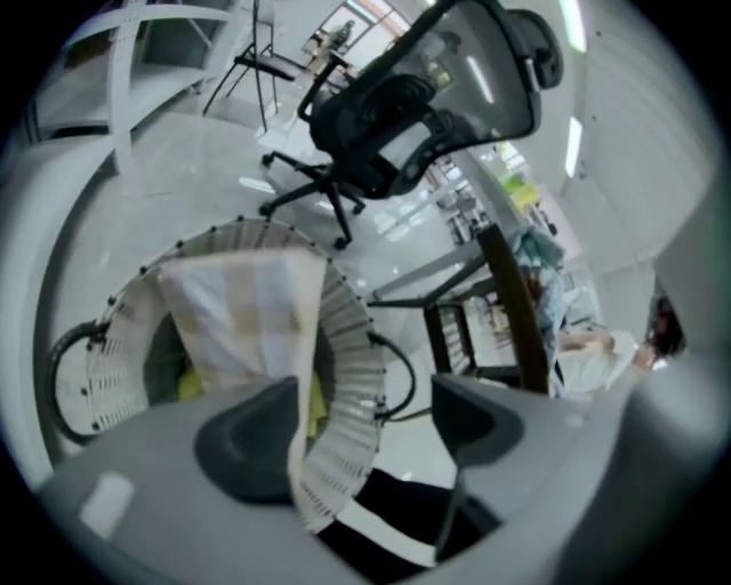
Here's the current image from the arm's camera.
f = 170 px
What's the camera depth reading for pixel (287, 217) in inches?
Roughly 28.1 inches.
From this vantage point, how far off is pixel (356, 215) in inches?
Roughly 43.8 inches.
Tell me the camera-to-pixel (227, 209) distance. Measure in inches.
Roughly 20.8 inches.
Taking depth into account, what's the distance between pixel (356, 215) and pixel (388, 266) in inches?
Roughly 16.3 inches.
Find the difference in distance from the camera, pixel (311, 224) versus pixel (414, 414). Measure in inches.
Roughly 9.0 inches.
